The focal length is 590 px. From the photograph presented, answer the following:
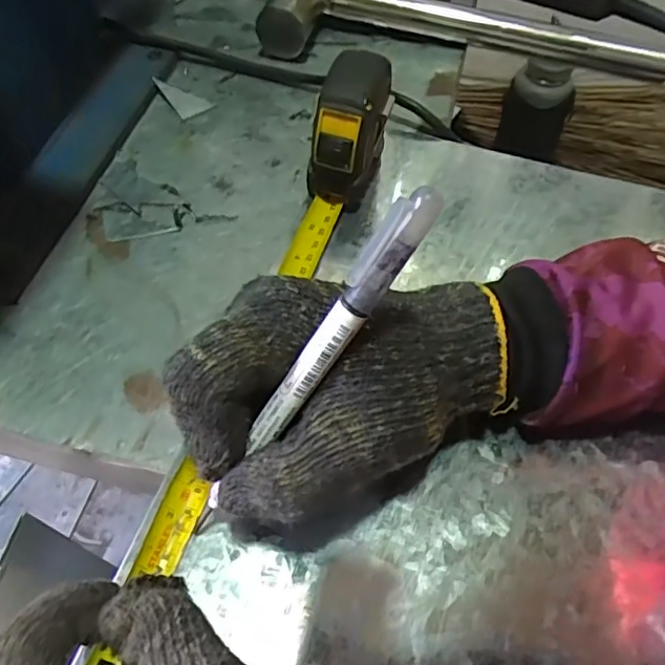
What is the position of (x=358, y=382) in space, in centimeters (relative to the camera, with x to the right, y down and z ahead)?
(0.9, 1.8, 21.0)

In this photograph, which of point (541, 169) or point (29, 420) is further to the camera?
point (541, 169)

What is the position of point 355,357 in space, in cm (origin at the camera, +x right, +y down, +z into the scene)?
(0.8, 0.9, 21.1)

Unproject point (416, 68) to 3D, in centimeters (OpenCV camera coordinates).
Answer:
(6.4, -19.9, 45.1)

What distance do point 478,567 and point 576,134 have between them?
961 mm

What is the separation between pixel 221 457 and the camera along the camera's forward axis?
0.212 metres

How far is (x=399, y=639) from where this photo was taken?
0.231 m

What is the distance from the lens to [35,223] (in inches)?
13.65

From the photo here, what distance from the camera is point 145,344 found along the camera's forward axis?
1.017 ft

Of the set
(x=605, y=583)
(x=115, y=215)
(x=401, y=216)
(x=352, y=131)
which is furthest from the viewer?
(x=115, y=215)

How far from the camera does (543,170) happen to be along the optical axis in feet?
1.233

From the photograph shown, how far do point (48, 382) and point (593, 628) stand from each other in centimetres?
26.9

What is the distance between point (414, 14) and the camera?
0.448 meters

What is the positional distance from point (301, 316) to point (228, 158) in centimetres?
21.4

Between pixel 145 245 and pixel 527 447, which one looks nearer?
pixel 527 447

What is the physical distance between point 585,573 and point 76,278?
294mm

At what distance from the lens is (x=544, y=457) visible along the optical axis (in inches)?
10.90

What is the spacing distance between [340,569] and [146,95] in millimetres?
339

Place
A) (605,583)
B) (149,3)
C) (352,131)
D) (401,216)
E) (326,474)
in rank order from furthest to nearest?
(149,3) → (352,131) → (605,583) → (326,474) → (401,216)

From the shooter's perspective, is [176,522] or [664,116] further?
[664,116]

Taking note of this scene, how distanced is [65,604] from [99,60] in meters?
0.366

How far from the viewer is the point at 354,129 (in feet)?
1.039

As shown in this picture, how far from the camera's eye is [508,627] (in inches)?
9.27
